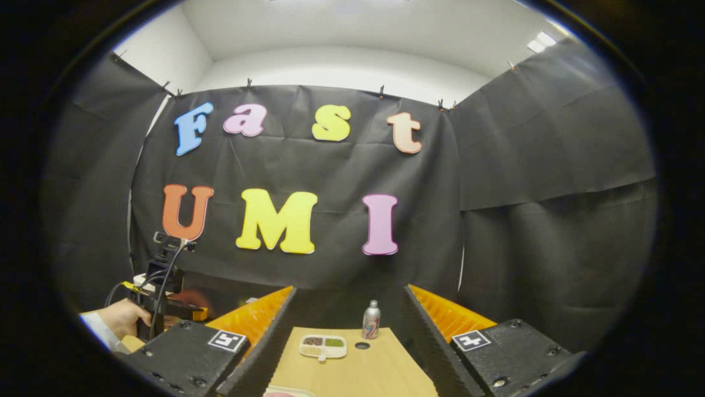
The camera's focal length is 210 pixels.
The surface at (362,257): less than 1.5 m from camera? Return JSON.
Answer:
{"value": true}
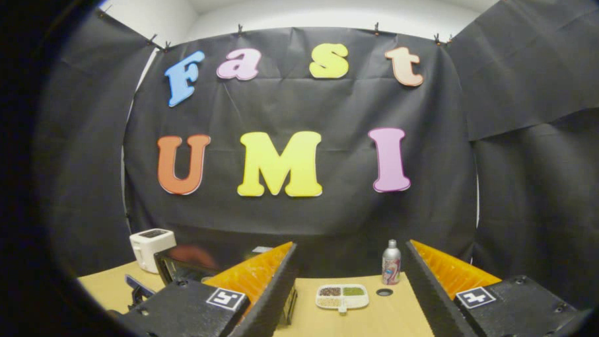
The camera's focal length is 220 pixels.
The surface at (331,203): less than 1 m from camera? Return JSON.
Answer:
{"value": true}
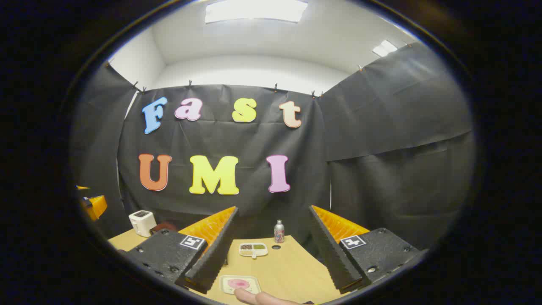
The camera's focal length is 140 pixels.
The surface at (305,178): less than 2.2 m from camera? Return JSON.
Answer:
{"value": true}
